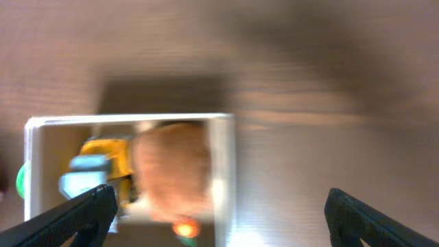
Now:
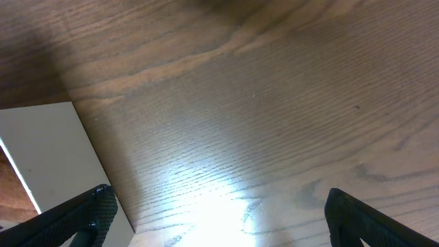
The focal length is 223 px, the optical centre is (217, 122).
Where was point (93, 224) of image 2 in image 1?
on the gripper
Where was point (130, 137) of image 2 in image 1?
[263, 163]
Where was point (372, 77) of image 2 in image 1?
out of view
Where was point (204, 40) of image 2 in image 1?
[355, 104]
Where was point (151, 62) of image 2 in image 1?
[304, 107]
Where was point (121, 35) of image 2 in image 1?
[287, 79]
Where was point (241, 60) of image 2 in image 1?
[382, 129]
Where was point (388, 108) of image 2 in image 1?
out of view
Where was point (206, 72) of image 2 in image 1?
[349, 130]
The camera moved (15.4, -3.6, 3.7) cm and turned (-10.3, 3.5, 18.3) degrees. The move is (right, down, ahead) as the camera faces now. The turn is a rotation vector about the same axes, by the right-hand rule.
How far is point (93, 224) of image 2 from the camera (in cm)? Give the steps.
Same point in image 1: it moves with the camera, so can't triangulate
Depth ≈ 8.3 cm
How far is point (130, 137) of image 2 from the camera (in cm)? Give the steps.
Same point in image 1: (263, 163)
Lens distortion: small
With the camera's turn undone = (263, 163) rotated by (10.3, -3.5, -18.3) degrees = (253, 109)
Parallax in x = 253 - 130 = 123 px
Pixels from centre = 253 - 217 = 36 px
Depth = (focal length · move right - pixels from centre · move ahead) / parallax = (223 · 15.4 - 36 · 3.7) / 123 = (3434.2 - 133.2) / 123 = 3301 / 123 = 26.8 cm
